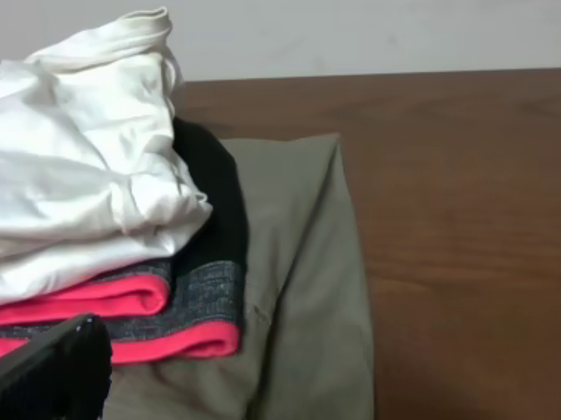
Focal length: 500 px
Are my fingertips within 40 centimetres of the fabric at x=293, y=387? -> yes
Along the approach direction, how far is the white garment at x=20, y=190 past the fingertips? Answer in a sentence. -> Measured along the approach axis, the fingertips are short of the white garment by 11.7 centimetres.
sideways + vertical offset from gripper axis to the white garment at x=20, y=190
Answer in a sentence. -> The in-plane displacement from the gripper axis to the white garment at x=20, y=190 amounts to 13.8 centimetres to the left and 3.5 centimetres down.
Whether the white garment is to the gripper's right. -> no
